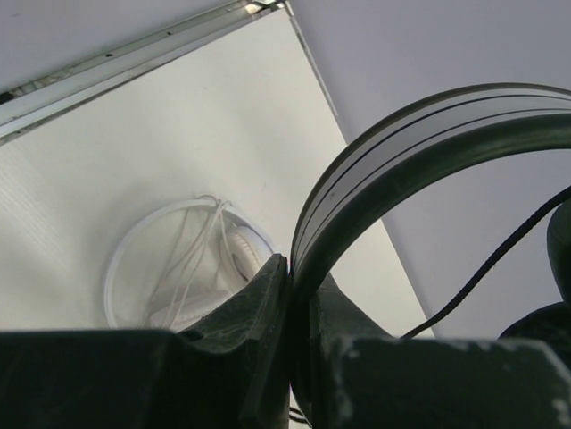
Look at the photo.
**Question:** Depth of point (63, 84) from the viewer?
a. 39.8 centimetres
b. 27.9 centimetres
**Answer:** a.

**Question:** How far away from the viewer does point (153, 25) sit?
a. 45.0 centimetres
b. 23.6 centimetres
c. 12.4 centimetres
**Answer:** a.

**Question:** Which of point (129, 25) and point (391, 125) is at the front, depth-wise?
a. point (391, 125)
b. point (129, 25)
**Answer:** a.

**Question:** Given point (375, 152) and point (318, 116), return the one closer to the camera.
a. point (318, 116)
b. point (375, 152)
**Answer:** b.

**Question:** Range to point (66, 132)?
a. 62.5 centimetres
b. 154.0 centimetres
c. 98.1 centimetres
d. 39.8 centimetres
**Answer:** d.

